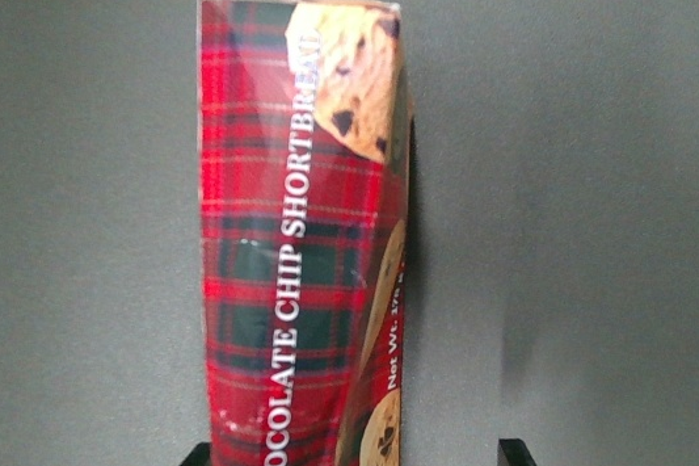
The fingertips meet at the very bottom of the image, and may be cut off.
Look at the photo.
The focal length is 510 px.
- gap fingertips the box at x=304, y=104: 111 millimeters
